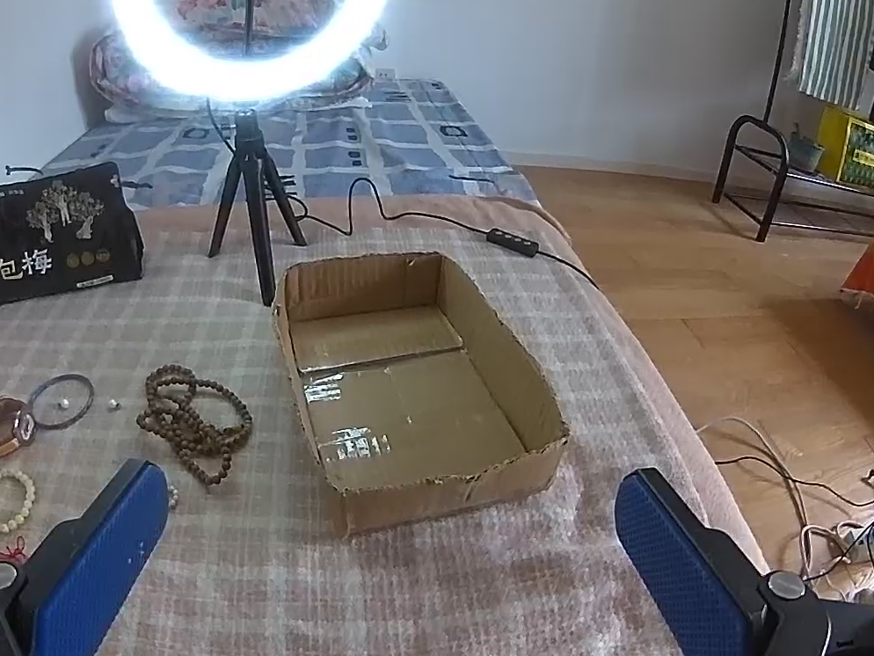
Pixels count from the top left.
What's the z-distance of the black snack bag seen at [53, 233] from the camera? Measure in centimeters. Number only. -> 53.3
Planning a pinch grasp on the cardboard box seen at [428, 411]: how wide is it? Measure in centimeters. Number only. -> 18.8
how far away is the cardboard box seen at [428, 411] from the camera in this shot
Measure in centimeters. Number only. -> 43.5
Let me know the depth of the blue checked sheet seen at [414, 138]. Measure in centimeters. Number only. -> 113.0
